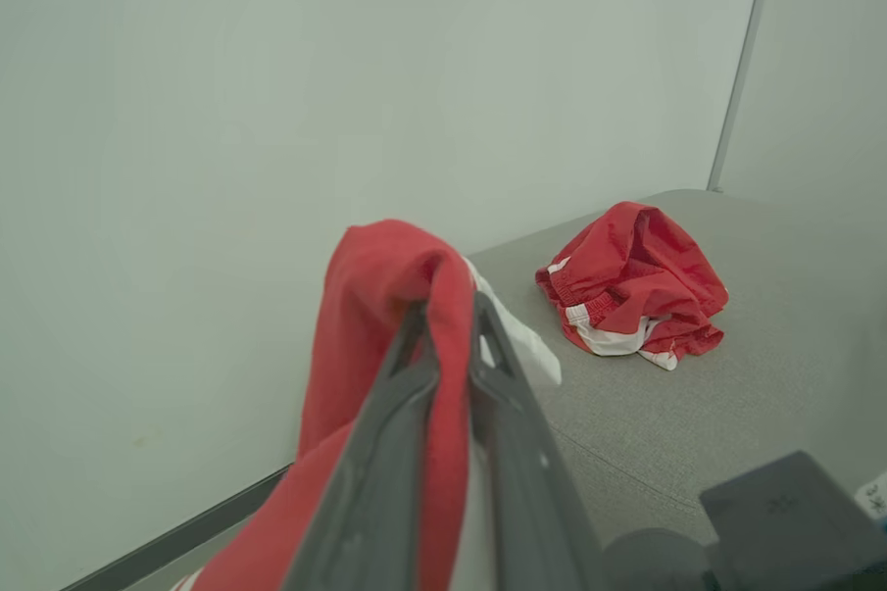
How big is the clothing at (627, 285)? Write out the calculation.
Real size: about 18.0 cm
Edges: (584, 229), (682, 357)
Apparent size = sqrt((682 - 584)^2 + (357 - 229)^2) = 161 px
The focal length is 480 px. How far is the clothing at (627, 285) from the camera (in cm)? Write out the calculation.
Depth = focal length * real size / apparent size = 480 * 18.0 / 161 = 53.7 cm
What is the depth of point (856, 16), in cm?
120.8
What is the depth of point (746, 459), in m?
0.423
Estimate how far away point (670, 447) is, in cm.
43.5
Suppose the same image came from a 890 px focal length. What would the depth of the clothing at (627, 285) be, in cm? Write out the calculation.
Depth = focal length * real size / apparent size = 890 * 18.0 / 161 = 99.5 cm
